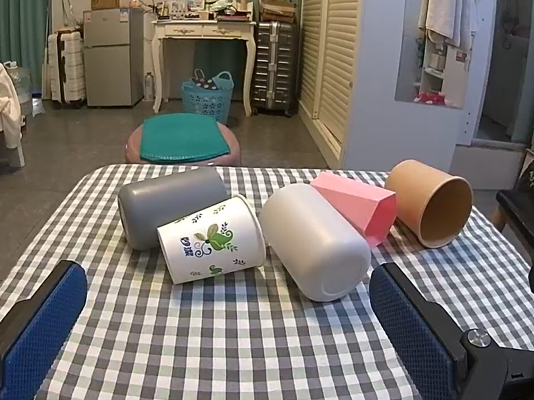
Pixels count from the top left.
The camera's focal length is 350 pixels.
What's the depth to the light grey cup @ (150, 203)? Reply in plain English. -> About 31.4 cm.
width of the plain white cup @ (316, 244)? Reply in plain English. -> 6.6 cm or so.
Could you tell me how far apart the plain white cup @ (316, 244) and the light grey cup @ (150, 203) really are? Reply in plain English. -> Best guess: 15.2 cm.
